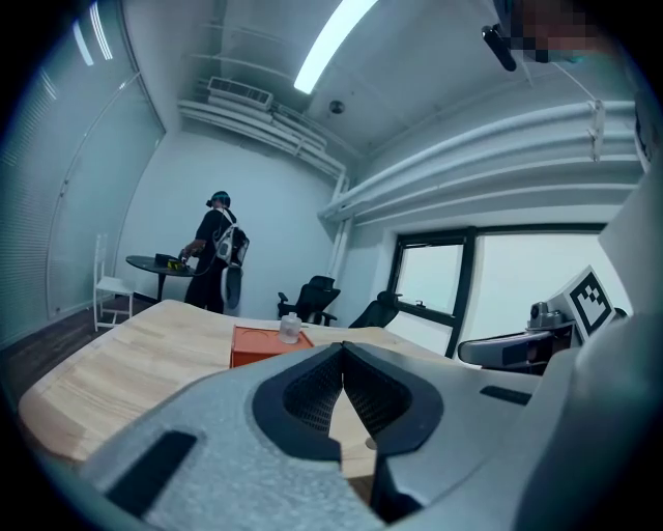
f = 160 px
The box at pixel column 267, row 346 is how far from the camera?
I'd say 0.39 metres.
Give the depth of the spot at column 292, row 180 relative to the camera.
Its depth is about 2.24 metres.
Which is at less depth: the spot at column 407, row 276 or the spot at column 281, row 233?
Should be the spot at column 407, row 276.
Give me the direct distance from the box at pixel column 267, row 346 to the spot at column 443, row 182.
Estimated: 1.56 metres.
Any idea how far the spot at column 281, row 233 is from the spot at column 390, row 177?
Roughly 1.62 metres in a straight line.
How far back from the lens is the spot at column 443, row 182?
1.04 metres, roughly.
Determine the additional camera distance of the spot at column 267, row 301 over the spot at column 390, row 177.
The spot at column 267, row 301 sits 0.89 metres further back.
